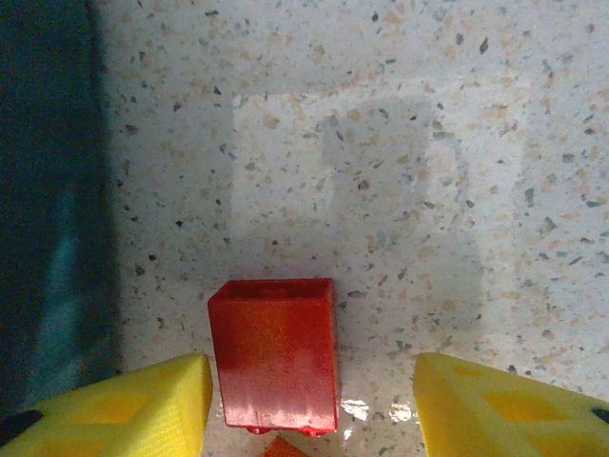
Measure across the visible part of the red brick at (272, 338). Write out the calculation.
True span ~ 4.0 cm
Endpoints: (270, 280), (276, 430)
Apparent span = sqrt((276 - 270)**2 + (430 - 280)**2) = 150 px
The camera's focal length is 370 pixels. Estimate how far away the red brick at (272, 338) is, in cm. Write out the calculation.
Depth = focal length * true span / apparent span = 370 * 4.0 / 150 = 9.9 cm
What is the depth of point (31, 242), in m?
0.08
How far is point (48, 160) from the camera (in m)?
0.08
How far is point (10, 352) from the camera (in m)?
0.07
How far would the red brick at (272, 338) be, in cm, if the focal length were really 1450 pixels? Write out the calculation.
Depth = focal length * true span / apparent span = 1450 * 4.0 / 150 = 38.7 cm
